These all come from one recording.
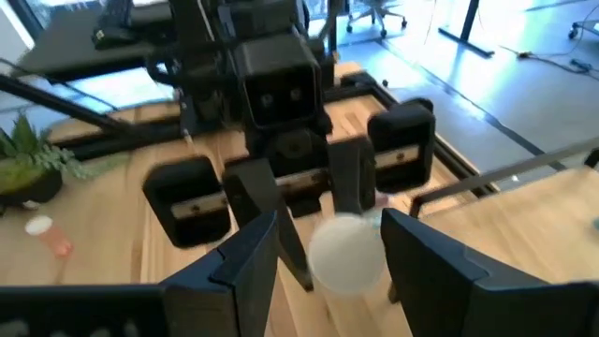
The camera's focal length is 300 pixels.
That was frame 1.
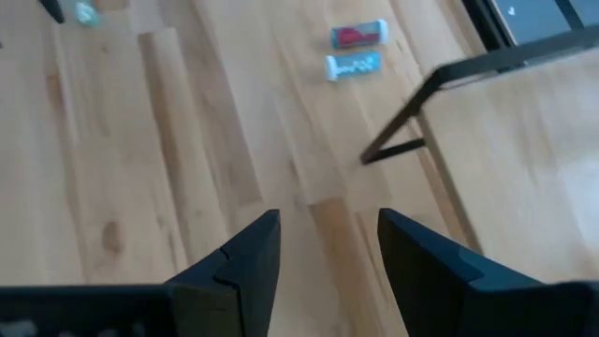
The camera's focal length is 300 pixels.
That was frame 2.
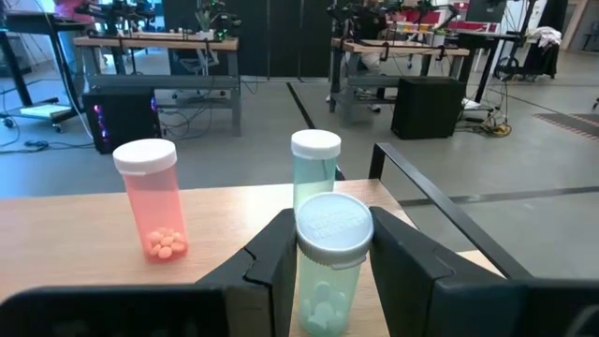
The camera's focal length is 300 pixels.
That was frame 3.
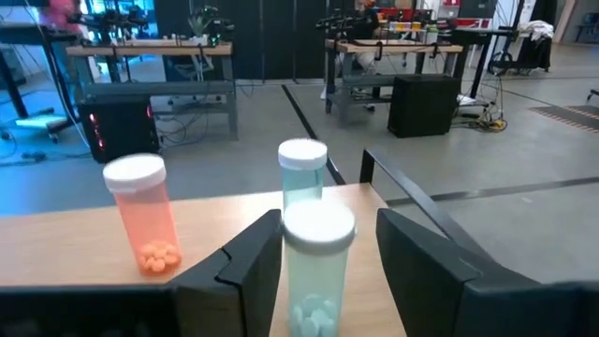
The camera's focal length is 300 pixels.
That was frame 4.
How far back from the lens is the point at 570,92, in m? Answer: 4.37 m
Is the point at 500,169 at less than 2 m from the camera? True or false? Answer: False
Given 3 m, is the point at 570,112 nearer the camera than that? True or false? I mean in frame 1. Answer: True
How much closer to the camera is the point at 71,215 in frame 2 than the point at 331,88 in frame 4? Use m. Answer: 3.28 m
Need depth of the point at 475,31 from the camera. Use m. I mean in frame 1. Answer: 3.13 m
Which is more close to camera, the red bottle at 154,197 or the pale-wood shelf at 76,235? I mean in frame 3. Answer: The red bottle
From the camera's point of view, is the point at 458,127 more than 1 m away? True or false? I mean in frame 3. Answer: True
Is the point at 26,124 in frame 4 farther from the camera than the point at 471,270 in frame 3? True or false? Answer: True
